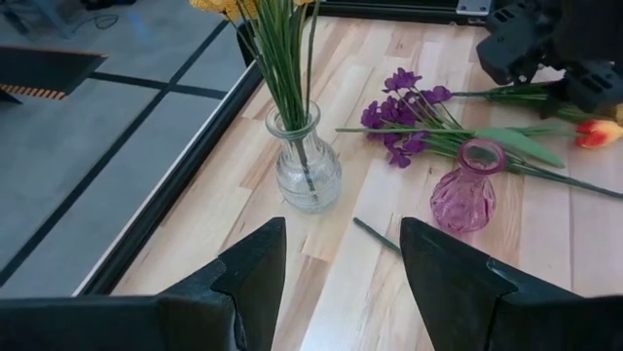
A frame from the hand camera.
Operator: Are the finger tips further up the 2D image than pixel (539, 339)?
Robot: yes
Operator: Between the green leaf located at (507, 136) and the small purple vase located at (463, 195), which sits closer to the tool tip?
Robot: small purple vase
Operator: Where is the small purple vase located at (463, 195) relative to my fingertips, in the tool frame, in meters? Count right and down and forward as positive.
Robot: [0.126, 0.057, 0.168]
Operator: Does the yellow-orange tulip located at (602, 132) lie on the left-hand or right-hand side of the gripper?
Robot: right
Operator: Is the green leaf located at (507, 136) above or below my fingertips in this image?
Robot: above
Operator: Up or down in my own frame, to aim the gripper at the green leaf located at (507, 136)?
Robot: down
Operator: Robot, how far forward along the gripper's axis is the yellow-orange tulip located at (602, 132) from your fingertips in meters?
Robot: 0.255
